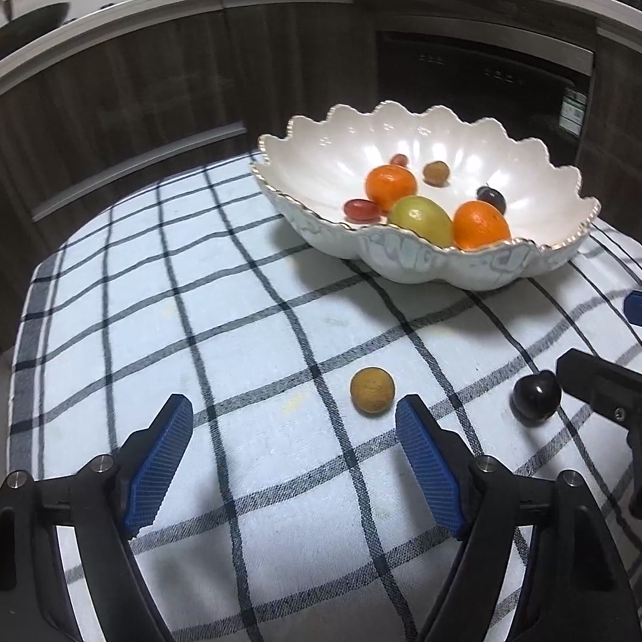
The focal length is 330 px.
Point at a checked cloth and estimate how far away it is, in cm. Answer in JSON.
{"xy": [293, 525], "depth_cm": 12.2}
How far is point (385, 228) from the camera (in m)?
0.14
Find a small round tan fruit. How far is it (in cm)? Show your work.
Position in the image: (372, 386)
Opposite edges: (372, 366), (372, 413)
Size in the image = 413 - 366 = 47 px
Real size ≈ 2.3 cm
Distance from the camera = focal length * real size / size in the image = 330 * 2.3 / 47 = 16.1 cm
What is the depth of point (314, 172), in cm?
28.9
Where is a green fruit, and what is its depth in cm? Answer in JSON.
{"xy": [417, 213], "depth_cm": 18.2}
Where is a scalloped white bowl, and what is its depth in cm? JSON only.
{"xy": [317, 168], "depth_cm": 29.3}
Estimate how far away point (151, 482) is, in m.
0.07
